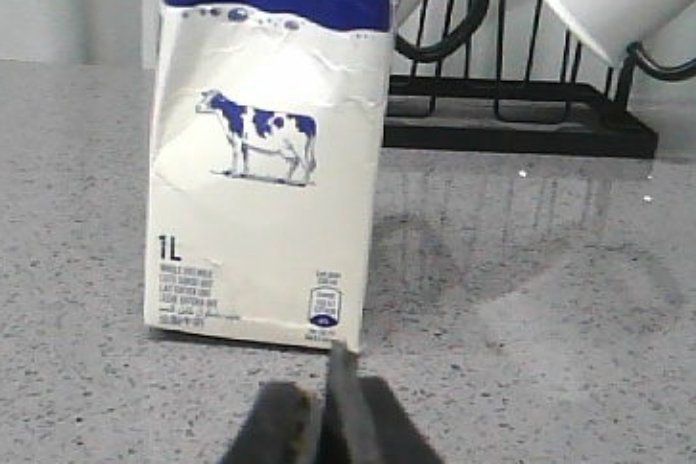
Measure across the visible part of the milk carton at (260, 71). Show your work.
Real size ~ 6.9 cm
Endpoints: (159, 64), (385, 80)
Size in pixels = sqrt((385 - 159)**2 + (80 - 64)**2) = 227 px
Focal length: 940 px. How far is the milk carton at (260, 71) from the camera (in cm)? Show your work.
Distance = focal length * real size / size in pixels = 940 * 6.9 / 227 = 28.6 cm
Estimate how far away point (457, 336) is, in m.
0.341
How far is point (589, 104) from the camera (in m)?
0.654
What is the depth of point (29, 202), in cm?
44.0
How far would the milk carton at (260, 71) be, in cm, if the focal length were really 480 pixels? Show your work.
Distance = focal length * real size / size in pixels = 480 * 6.9 / 227 = 14.6 cm
